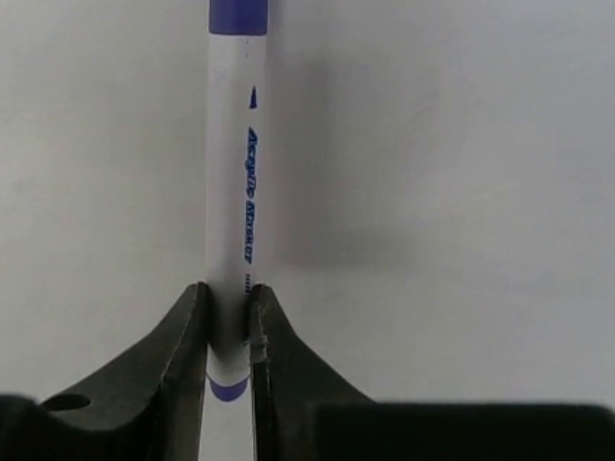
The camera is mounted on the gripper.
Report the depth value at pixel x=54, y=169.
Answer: Maybe 159 mm.
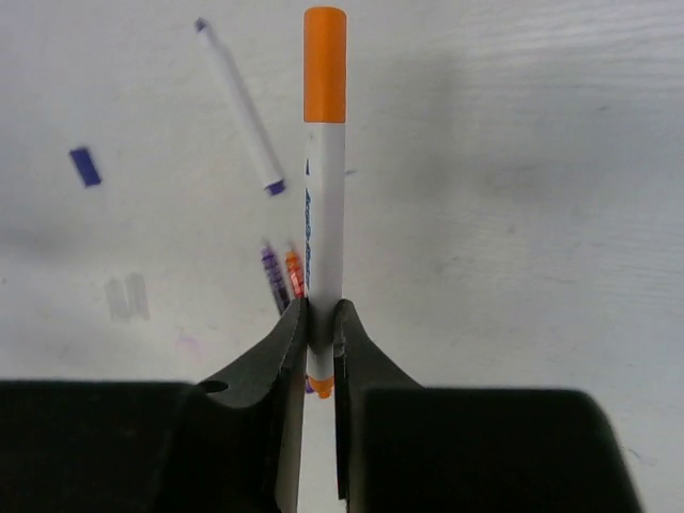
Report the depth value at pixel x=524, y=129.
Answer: Maybe 202 mm.
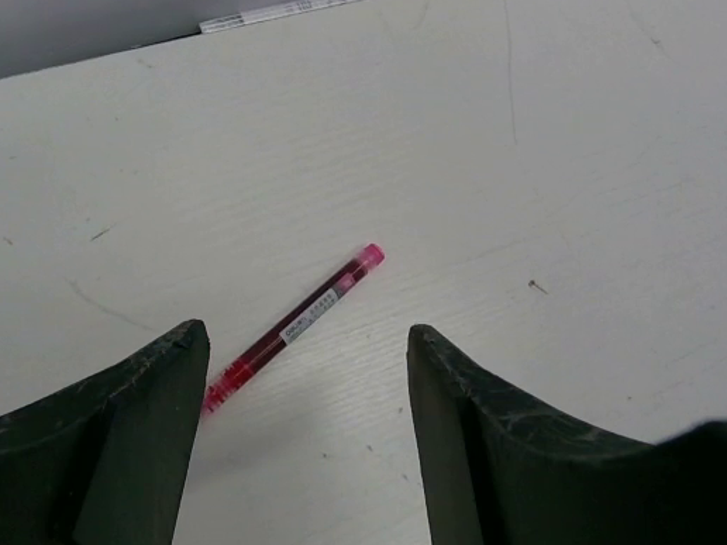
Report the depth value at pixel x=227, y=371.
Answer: Maybe 220 mm.
